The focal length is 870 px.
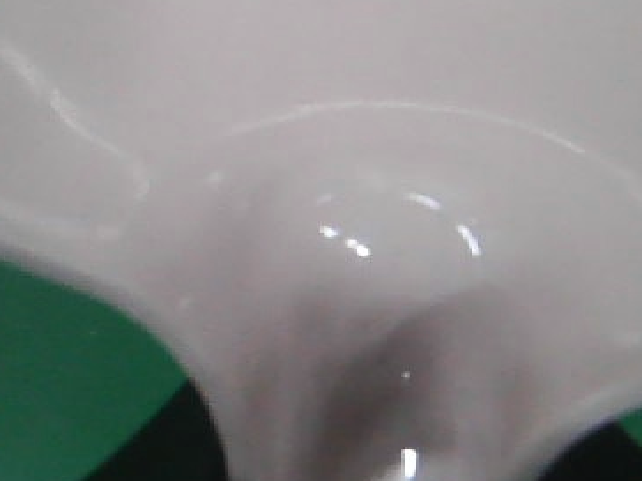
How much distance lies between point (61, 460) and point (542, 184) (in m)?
0.222

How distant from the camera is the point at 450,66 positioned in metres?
0.123

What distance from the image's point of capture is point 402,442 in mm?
101

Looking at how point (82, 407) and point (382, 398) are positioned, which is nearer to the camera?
point (382, 398)

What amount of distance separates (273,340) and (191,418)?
0.022 meters

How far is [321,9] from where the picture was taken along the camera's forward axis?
0.412ft

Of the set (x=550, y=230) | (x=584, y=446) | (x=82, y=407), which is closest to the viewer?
(x=584, y=446)

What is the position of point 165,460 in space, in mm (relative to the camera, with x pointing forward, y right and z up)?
(82, -14, -20)

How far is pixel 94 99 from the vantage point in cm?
12.3

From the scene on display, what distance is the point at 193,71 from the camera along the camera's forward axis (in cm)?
12.3

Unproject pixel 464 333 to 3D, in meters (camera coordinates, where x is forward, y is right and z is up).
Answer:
(0.107, 0.017, -0.011)

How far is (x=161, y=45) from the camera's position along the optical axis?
4.86 inches

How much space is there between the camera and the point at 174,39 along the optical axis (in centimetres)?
12.3

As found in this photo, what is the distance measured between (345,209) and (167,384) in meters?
0.112

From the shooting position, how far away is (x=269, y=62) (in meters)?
0.125

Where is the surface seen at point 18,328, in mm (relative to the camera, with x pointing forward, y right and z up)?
(237, -78, -22)

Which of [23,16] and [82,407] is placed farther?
[82,407]

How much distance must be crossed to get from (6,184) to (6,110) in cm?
2.4

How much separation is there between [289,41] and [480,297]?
4.6cm

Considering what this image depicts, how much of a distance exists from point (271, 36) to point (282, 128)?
14 millimetres

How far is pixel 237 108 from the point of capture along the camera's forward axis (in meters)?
0.123

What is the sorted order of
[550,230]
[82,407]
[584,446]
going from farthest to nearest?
[82,407]
[550,230]
[584,446]
